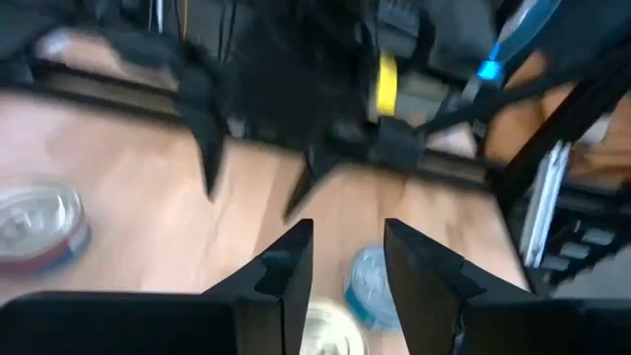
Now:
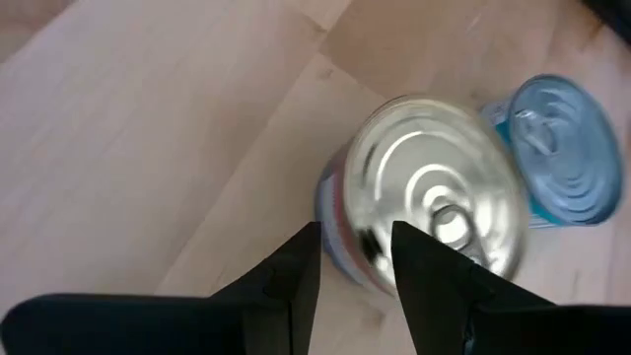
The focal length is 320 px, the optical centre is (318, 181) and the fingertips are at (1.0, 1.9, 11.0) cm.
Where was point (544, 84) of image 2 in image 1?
[367, 252]
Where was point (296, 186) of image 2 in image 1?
out of view
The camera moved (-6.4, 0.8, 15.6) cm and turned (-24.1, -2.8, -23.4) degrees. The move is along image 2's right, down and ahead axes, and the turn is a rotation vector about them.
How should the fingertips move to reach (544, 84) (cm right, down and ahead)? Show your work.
Same point in image 1: (367, 252)
Lens distortion: small
With the camera's turn undone = (367, 252) rotated by (24.1, 2.8, 23.4) degrees = (377, 136)
Parallax in x = 377 - 544 = -167 px
Pixels from centre = 377 - 318 = 59 px
Depth = (focal length * move right - pixels from centre * move ahead) / parallax = (320 * (-6.4) - 59 * 15.6) / (-167) = (-2048 - 920.4) / (-167) = -2968.4 / (-167) = 17.8 cm
Right of the camera ≈ 12.8 cm
Down from the camera ≈ -5.5 cm
Offset = (right, down, depth) - fingertips = (12.8, -5.5, 17.8) - (1.0, 1.9, 11.0) = (11.8, -7.4, 6.8) cm
Would closing now pinch that exact spot? no
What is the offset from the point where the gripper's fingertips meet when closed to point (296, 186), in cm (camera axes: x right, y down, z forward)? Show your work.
Same point in image 1: out of view, so can't triangulate
Depth by eye ≈ 14.9 cm
Right of the camera = (x - centre x) * depth / focal length = (296 - 318) * 14.9 / 320 = -1.0 cm
Down from the camera = (y - centre y) * depth / focal length = (186 - 181) * 14.9 / 320 = 0.2 cm
Offset = (right, down, depth) - fingertips = (-1.0, 0.2, 14.9) - (1.0, 1.9, 11.0) = (-2.0, -1.7, 3.9) cm
Would closing now pinch that exact spot? no
